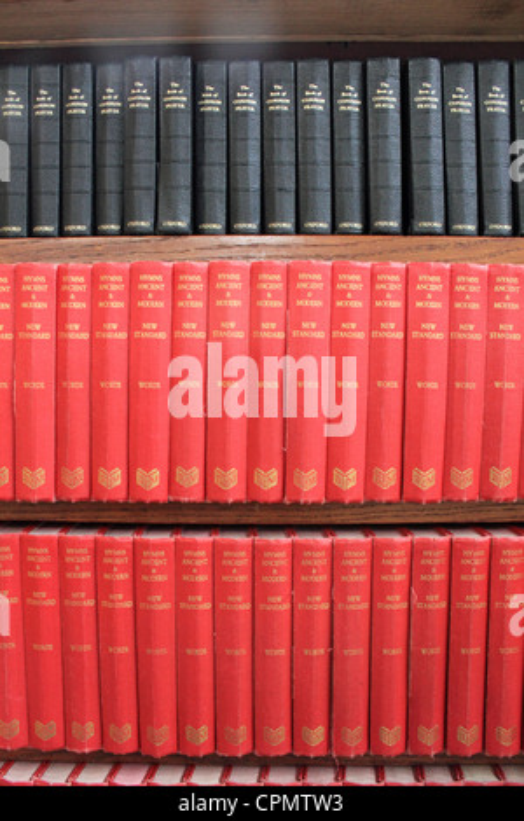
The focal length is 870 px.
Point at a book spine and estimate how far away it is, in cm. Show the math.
Position in the image: (269, 386)
Endpoints: (266, 500), (269, 261)
Span in pixels = sqrt((269 - 266)^2 + (500 - 261)^2) = 239 px
Real span ≈ 18.4 cm
Depth = focal length * real span / span in pixels = 870 * 18.4 / 239 = 67.0 cm
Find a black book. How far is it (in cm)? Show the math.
Position in the image: (175, 145)
Endpoints: (175, 58), (175, 233)
Span in pixels = 233 - 58 = 175 px
Real span ≈ 13.8 cm
Depth = focal length * real span / span in pixels = 870 * 13.8 / 175 = 68.6 cm
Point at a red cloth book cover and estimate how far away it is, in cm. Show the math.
Position in the image: (350, 379)
Endpoints: (346, 500), (351, 262)
Span in pixels = sqrt((351 - 346)^2 + (500 - 262)^2) = 238 px
Real span ≈ 18.3 cm
Depth = focal length * real span / span in pixels = 870 * 18.3 / 238 = 66.9 cm
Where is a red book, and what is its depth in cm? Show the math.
Position in the image: (227, 381)
Endpoints: (226, 500), (229, 261)
Span in pixels = sqrt((229 - 226)^2 + (500 - 261)^2) = 239 px
Real span ≈ 18.4 cm
Depth = focal length * real span / span in pixels = 870 * 18.4 / 239 = 67.0 cm
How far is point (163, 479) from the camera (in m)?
0.679
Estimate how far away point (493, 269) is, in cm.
67.4
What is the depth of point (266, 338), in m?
0.670
